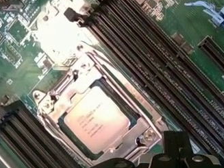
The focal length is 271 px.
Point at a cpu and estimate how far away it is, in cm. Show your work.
Location: (96, 118)
Edge pixels: (76, 103), (112, 141)
Span in the image = sqrt((112 - 76)^2 + (141 - 103)^2) = 52 px
Actual span: about 3.9 cm
Depth = focal length * actual span / span in the image = 271 * 3.9 / 52 = 20.3 cm
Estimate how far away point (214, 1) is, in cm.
17.1
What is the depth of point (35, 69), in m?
0.212
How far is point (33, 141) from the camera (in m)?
0.221
